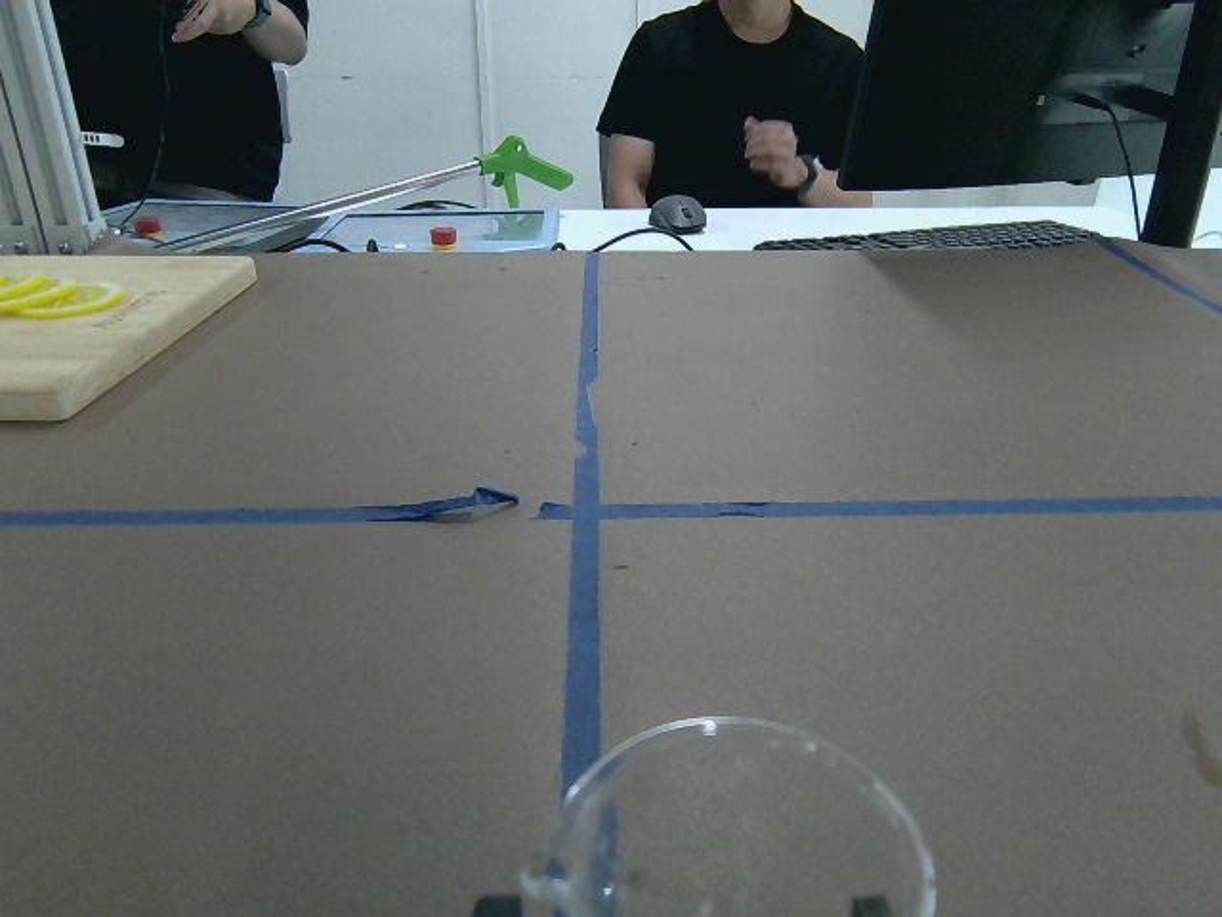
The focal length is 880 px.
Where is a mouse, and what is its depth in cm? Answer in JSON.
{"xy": [676, 211], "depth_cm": 121.1}
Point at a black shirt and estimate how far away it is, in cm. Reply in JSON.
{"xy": [690, 85], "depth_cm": 162.4}
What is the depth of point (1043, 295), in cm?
59.2
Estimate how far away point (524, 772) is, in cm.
21.9
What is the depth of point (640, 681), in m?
0.249
